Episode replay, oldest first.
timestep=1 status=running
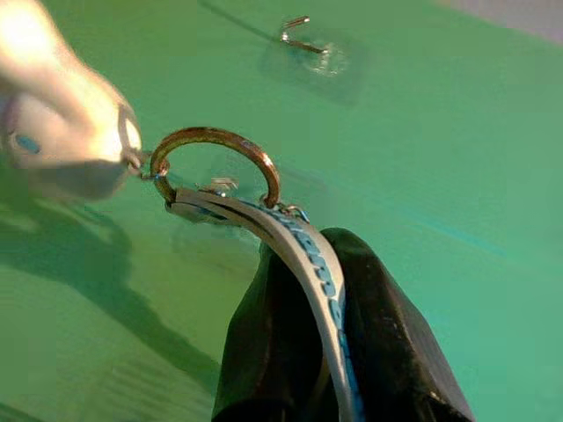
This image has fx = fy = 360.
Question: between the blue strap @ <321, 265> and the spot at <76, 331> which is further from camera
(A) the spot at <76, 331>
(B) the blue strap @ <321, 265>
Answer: A

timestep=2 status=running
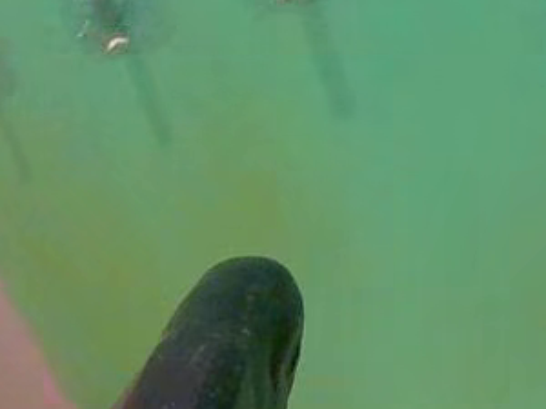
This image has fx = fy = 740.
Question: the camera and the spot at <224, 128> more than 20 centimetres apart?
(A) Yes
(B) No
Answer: A

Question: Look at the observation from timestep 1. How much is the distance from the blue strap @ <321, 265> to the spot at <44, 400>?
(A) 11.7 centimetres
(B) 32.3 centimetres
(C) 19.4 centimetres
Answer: A

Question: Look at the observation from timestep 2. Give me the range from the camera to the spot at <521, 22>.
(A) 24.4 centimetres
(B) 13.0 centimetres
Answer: A

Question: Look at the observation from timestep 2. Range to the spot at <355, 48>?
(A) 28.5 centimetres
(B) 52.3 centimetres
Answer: A

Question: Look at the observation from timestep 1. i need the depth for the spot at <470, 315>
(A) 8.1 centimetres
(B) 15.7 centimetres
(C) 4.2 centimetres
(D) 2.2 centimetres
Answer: B

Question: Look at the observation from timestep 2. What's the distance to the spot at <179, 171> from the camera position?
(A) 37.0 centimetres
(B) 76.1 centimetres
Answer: A

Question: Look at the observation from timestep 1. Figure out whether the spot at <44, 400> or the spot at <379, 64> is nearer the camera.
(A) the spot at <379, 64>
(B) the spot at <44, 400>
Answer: B

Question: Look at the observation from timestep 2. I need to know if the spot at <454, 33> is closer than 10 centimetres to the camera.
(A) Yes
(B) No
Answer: B

